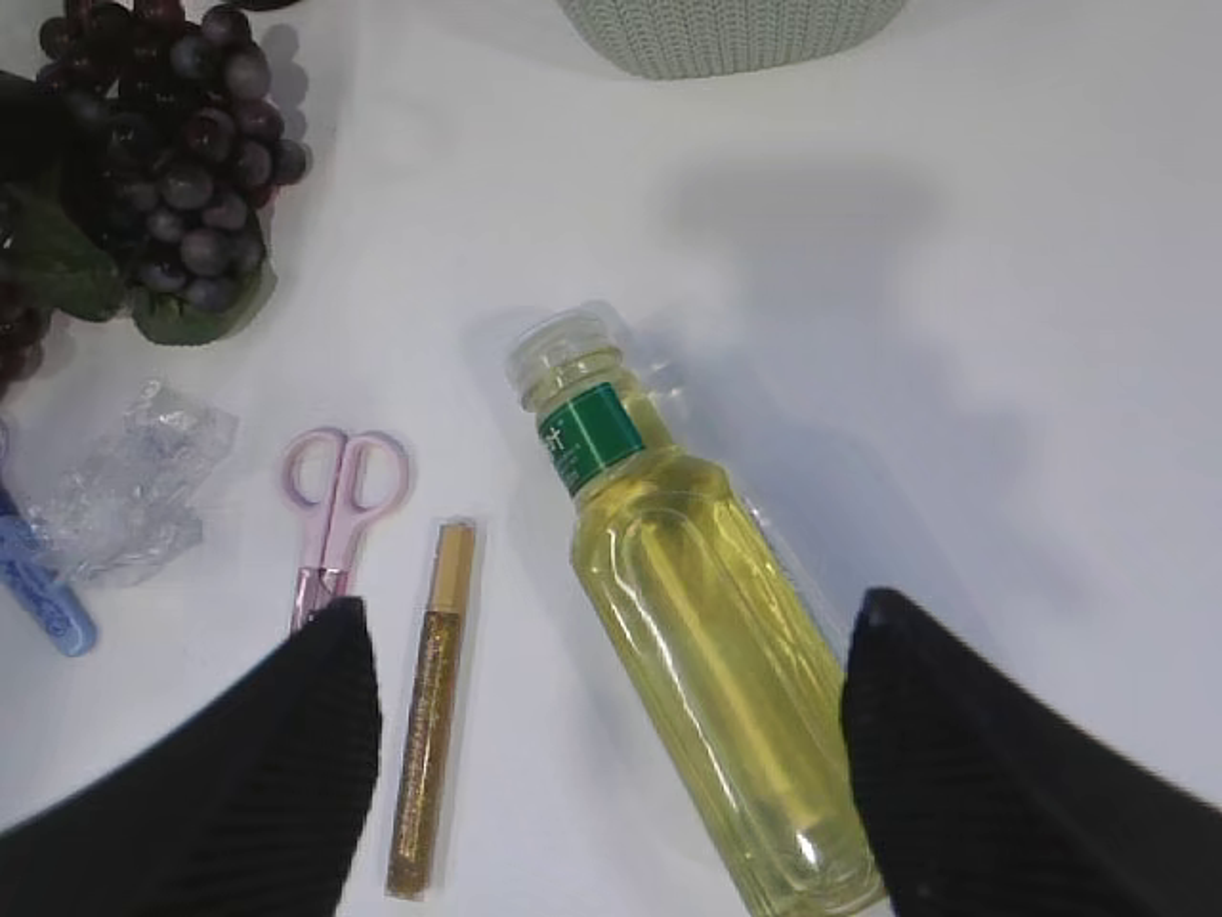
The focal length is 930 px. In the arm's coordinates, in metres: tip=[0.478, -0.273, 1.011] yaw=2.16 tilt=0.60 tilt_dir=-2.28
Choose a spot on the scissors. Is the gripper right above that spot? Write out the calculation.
Scissors: pixel (337, 520)
Going straight down, the gripper lands at: (699, 582)
Error right in the image ≈ -0.143 m
Error up in the image ≈ 0.024 m
Image right, in the arm's axes = (cos(yaw), sin(yaw)) = (cos(2.16), sin(2.16)) = (-0.556, 0.831)
Image up, in the arm's axes = (-sin(yaw), cos(yaw)) = (-0.831, -0.556)
Move = error right · image right + error up · image up = -0.143 · (-0.556, 0.831) + 0.024 · (-0.831, -0.556) = (0.060, -0.132) m
Target = tip + move = (0.478, -0.273) + (0.060, -0.132) = (0.538, -0.405) m
Distance to move = √(0.060² + (-0.132)²) = 0.145 m
Lined up (within 0.02 m)? 0.145 ≥ 0.02, so no
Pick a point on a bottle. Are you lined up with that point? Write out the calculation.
Bottle: pixel (728, 660)
Going straight down, the gripper lands at: (699, 582)
Error right in the image ≈ 0.009 m
Error up in the image ≈ -0.023 m
Image right, in the arm's axes = (cos(yaw), sin(yaw)) = (cos(2.16), sin(2.16)) = (-0.556, 0.831)
Image up, in the arm's axes = (-sin(yaw), cos(yaw)) = (-0.831, -0.556)
Move = error right · image right + error up · image up = 0.009 · (-0.556, 0.831) + (-0.023) · (-0.831, -0.556) = (0.014, 0.020) m
Target = tip + move = (0.478, -0.273) + (0.014, 0.020) = (0.492, -0.253) m
Distance to move = √(0.014² + 0.020²) = 0.024 m
Lined up (within 0.02 m)? 0.024 ≥ 0.02, so no
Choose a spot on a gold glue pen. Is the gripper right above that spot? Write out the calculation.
Gold glue pen: pixel (426, 749)
Going straight down, the gripper lands at: (699, 582)
Error right in the image ≈ -0.100 m
Error up in the image ≈ -0.058 m
Image right, in the arm's axes = (cos(yaw), sin(yaw)) = (cos(2.16), sin(2.16)) = (-0.556, 0.831)
Image up, in the arm's axes = (-sin(yaw), cos(yaw)) = (-0.831, -0.556)
Move = error right · image right + error up · image up = -0.100 · (-0.556, 0.831) + (-0.058) · (-0.831, -0.556) = (0.104, -0.051) m
Target = tip + move = (0.478, -0.273) + (0.104, -0.051) = (0.582, -0.324) m
Distance to move = √(0.104² + (-0.051)²) = 0.116 m
Lined up (within 0.02 m)? 0.116 ≥ 0.02, so no
